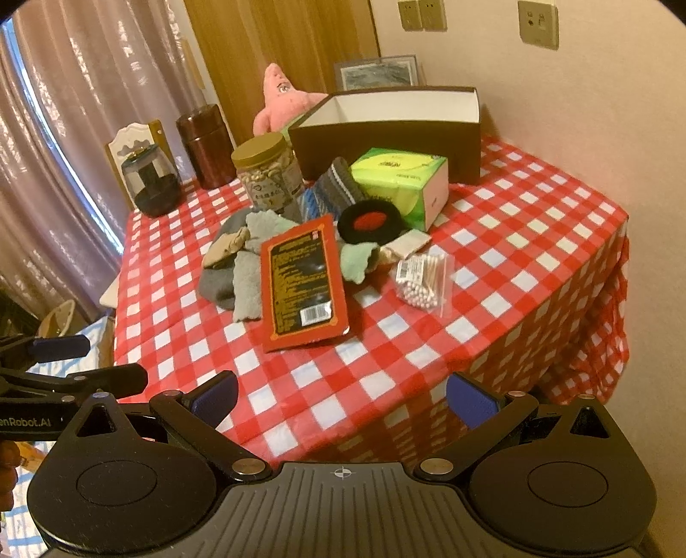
Input: What's the range from the camera to the point at <278, 432>?
1. 6cm 2. 18cm 3. 11cm 4. 29cm
Output: 4
Input: What's the range from the camera to the point at <575, 346>?
1. 33cm 2. 131cm 3. 66cm 4. 17cm
Output: 3
Input: What's the range from the camera to the point at <444, 174>?
1. 200cm 2. 43cm 3. 92cm
Output: 2
Input: What's the range from the camera to the point at <517, 153>?
1. 119cm 2. 55cm 3. 26cm
Output: 2
